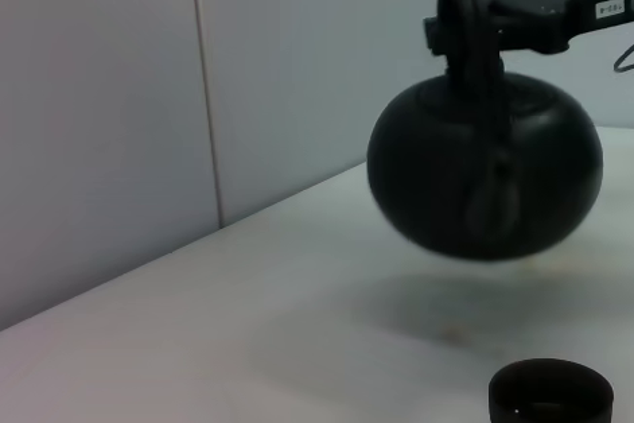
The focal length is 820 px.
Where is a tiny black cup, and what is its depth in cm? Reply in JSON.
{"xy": [552, 404], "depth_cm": 36.6}
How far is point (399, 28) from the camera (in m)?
0.847
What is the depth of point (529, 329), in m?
0.456
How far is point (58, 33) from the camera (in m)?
0.510
